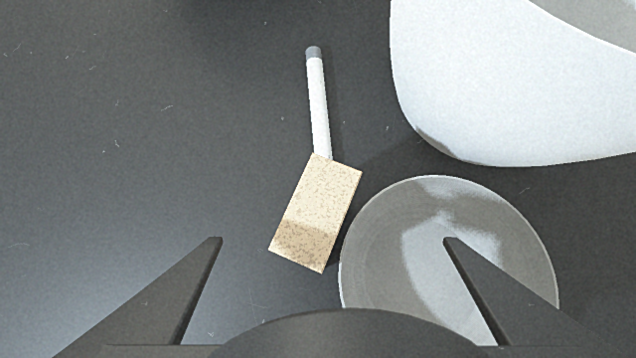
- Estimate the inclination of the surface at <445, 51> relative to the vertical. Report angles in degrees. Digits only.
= 3
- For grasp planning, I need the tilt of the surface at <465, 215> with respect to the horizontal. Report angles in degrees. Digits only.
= 60
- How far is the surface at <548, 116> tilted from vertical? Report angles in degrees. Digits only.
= 4
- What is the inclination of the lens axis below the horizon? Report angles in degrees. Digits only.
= 74
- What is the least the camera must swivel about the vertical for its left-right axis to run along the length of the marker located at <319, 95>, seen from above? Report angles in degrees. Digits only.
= 85
